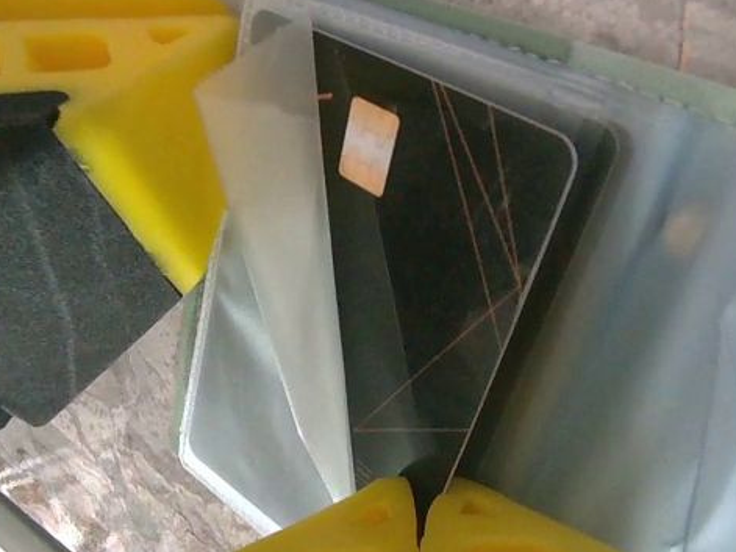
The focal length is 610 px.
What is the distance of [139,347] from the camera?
0.152 metres

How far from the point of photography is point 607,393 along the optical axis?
8.1 cm

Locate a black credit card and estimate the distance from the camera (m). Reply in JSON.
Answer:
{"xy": [439, 263], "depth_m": 0.076}

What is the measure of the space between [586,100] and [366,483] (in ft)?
0.209

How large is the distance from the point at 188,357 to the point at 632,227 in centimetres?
10.1

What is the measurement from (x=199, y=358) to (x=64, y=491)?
93 mm

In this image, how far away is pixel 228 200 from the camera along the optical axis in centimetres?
9.6

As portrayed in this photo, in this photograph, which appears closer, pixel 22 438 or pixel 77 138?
pixel 77 138

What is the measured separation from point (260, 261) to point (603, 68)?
0.181 ft

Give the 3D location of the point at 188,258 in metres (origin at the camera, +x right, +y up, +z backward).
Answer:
(-0.027, 0.003, -0.095)

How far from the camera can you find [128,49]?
86 millimetres

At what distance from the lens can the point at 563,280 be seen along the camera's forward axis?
0.081 meters

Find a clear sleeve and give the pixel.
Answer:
[283, 263]

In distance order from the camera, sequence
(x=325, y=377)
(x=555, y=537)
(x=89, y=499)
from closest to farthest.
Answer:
1. (x=555, y=537)
2. (x=325, y=377)
3. (x=89, y=499)

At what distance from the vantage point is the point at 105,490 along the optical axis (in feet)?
0.577

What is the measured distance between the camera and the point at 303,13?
0.286 ft

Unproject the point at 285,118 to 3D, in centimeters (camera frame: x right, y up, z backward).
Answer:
(-1.1, 2.2, -8.6)

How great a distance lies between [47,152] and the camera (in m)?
0.075

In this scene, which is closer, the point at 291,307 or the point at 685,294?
the point at 685,294
